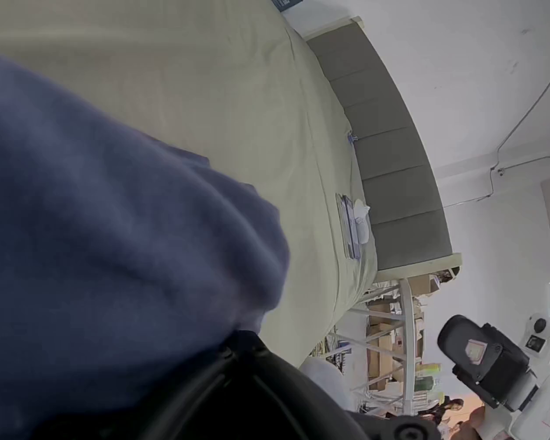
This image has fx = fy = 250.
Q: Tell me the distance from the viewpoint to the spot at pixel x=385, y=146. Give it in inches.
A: 34.0
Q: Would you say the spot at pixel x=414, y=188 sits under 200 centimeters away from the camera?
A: yep
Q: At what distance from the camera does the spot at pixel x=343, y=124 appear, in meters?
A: 0.847
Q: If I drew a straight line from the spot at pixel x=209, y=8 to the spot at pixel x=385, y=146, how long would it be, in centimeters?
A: 81.9
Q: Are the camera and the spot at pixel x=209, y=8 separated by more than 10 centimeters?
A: yep
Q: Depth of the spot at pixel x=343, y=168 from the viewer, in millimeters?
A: 709
